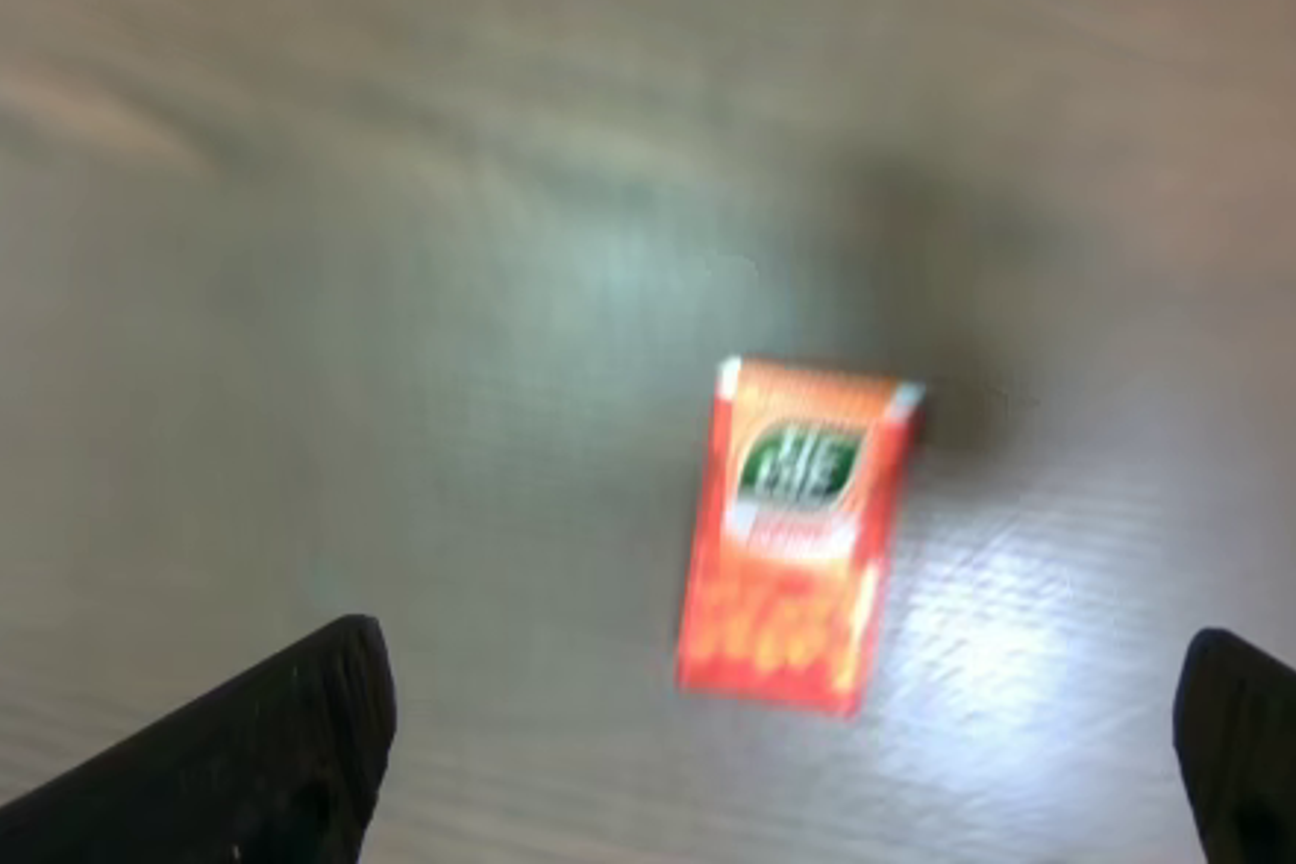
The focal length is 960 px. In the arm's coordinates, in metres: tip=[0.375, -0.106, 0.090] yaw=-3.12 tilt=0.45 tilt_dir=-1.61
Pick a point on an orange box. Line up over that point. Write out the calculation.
Orange box: at (797, 536)
Spot straight below the gripper: (782, 516)
Gap right in the image ≈ 0.003 m
Gap up in the image ≈ -0.004 m
Image right, in the arm's axes = (cos(yaw), sin(yaw)) = (cos(-3.12), sin(-3.12)) = (-1.000, -0.022)
Image up, in the arm's axes = (-sin(yaw), cos(yaw)) = (0.022, -1.000)
Move = gap right · image right + gap up · image up = 0.003 · (-1.000, -0.022) + (-0.004) · (0.022, -1.000) = (-0.003, 0.004) m
New position = tip + move = (0.375, -0.106) + (-0.003, 0.004) = (0.372, -0.102) m
Distance to move = √((-0.003)² + 0.004²) = 0.005 m
Lined up to begin with (within 0.02 m)? 0.005 < 0.02, so yes
